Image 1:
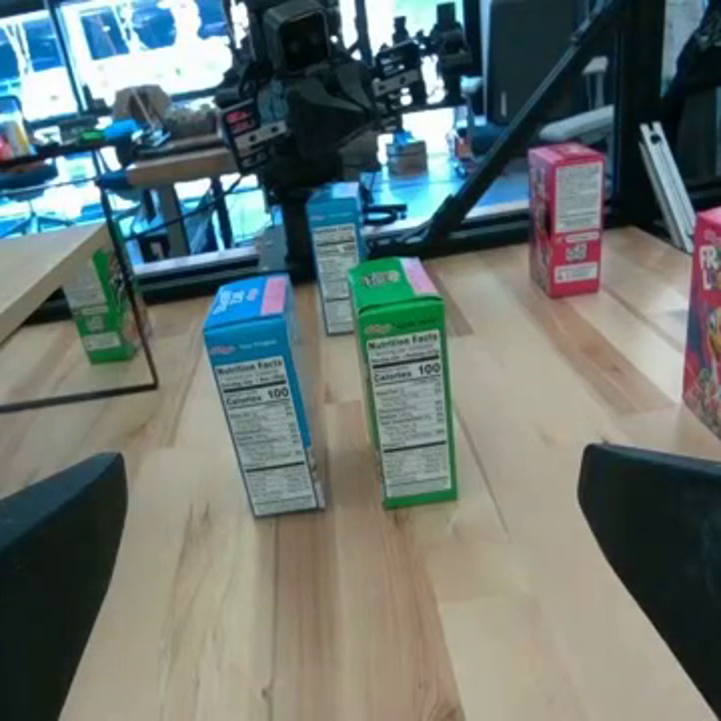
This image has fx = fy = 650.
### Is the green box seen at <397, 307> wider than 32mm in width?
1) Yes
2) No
1

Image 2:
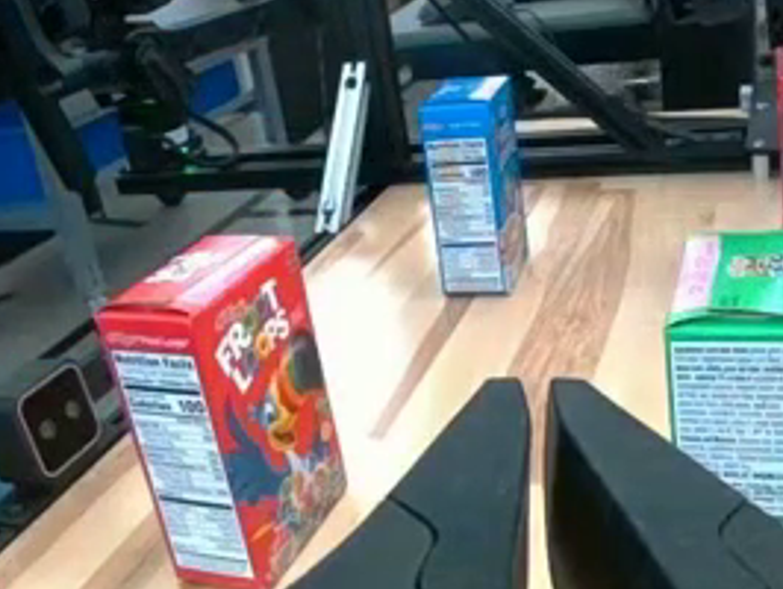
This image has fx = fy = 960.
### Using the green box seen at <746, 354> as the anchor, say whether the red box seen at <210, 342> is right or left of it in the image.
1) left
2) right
1

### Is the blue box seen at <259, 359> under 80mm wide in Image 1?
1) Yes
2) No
1

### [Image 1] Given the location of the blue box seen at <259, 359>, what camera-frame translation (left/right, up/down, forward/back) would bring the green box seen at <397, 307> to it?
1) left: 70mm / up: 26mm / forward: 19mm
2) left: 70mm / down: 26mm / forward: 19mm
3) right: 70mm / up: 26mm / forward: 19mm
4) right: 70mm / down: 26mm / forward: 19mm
2

